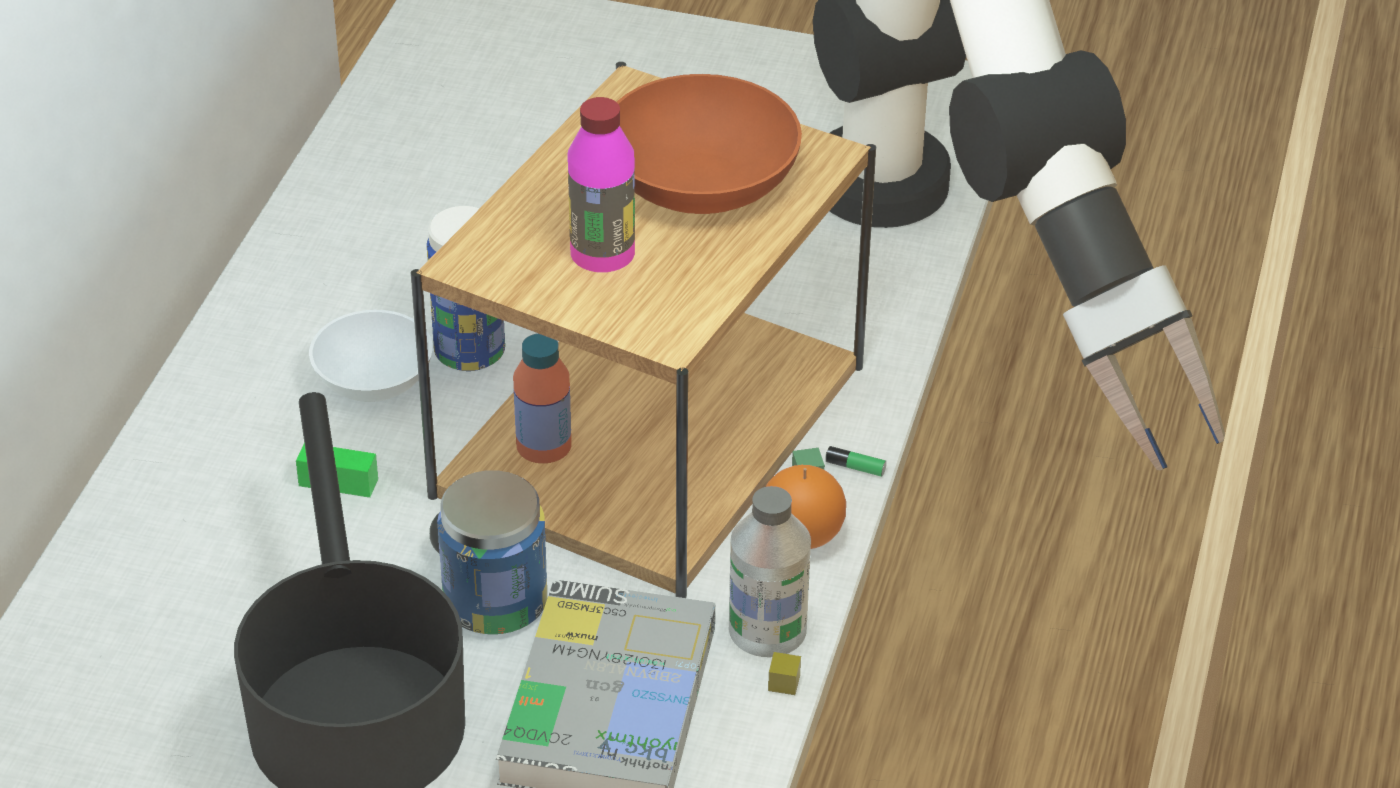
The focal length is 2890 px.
* **pixel (591, 477) depth estimate:** 240 centimeters.
* **the bottle near (601, 190) camera range:** 219 centimeters.
* **the book near (607, 690) observed depth:** 221 centimeters.
* **foreground pick, pixel (236, 165) vs the jar near (493, 551):** The jar near (493, 551).
* **depth reading for pixel (1181, 411):** 375 centimeters.
* **pixel (1244, 422)/pixel (749, 55) closer to camera:** Pixel (1244, 422).
